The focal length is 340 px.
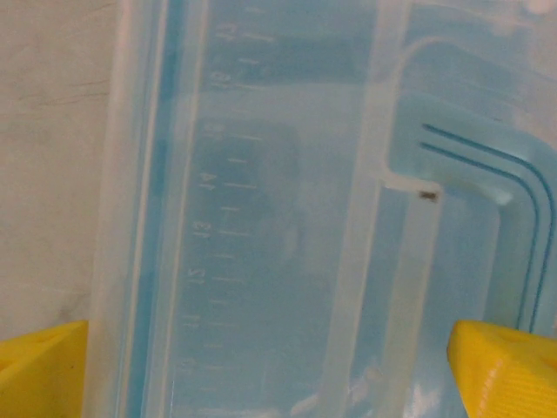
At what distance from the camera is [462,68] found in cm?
19.4

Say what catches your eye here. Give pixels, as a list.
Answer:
- translucent lid [261,218]

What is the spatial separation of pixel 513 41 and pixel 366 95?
97 mm

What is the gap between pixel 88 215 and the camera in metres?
0.182

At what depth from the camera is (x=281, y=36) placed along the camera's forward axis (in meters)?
0.183

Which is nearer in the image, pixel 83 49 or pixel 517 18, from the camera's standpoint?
pixel 83 49

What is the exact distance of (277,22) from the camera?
0.599 ft

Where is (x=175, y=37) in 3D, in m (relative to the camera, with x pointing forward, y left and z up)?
(0.178, 0.051, 0.090)

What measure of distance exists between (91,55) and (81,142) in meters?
0.045

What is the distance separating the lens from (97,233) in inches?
7.22

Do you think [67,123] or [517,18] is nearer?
[67,123]

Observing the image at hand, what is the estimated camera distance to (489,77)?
196 millimetres

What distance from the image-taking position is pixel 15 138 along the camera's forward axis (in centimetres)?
17.6

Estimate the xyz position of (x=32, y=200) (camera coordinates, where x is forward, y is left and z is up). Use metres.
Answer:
(0.180, 0.128, 0.005)

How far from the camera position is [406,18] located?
190 millimetres

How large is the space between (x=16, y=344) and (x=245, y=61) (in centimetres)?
15.8

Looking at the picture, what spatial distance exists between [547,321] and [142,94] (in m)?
0.235
